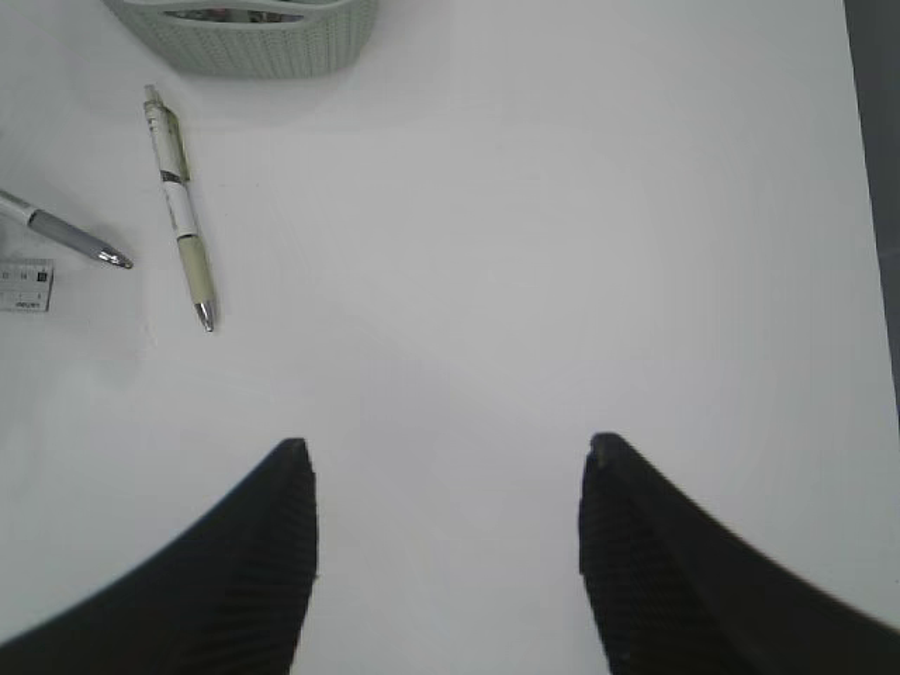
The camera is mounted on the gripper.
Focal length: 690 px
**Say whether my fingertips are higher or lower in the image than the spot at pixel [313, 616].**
higher

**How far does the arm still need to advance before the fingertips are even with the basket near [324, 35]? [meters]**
approx. 0.292 m

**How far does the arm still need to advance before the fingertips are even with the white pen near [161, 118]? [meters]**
approx. 0.317 m

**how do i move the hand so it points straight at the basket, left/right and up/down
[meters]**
0.058 m to the left / 0.054 m up

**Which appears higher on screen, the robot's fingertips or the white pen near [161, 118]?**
the white pen near [161, 118]

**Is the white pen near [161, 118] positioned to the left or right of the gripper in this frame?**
left

